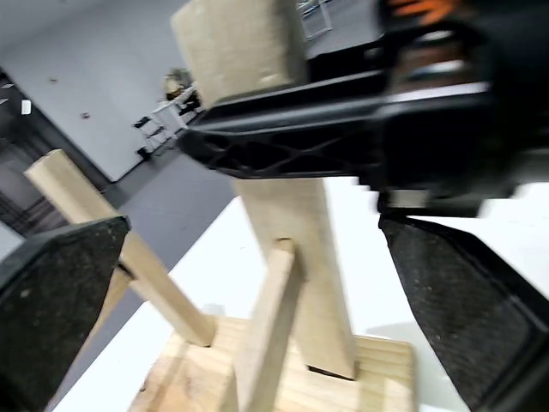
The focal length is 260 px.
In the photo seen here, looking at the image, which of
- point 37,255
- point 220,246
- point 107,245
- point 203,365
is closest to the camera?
point 37,255

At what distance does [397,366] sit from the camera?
0.582 feet

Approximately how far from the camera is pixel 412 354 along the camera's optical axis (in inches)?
7.19

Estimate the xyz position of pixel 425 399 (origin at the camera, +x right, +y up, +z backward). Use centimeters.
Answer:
(10.2, -12.1, -16.9)

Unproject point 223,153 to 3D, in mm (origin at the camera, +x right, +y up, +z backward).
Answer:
(-16, 21, -92)

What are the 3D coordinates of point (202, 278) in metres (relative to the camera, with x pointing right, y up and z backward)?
(-0.101, -0.099, -0.394)

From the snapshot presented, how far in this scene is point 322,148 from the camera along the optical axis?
0.073 metres

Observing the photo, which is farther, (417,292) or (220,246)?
(220,246)

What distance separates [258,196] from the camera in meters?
0.121

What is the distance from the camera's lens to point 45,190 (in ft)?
0.621

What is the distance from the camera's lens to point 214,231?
18.95 inches

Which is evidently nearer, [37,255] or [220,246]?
[37,255]

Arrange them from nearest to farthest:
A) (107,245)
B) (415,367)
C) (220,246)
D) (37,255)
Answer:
(37,255)
(107,245)
(415,367)
(220,246)

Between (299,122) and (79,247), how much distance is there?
0.244ft

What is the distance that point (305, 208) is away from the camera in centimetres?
11.5

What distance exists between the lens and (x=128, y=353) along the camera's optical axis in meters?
0.346

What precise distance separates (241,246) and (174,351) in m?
0.164

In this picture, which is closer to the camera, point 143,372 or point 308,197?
point 308,197

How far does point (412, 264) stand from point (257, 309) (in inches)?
2.61

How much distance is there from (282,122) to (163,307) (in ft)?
0.773

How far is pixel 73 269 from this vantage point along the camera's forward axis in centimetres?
7.6

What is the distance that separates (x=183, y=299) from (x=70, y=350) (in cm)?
19.0
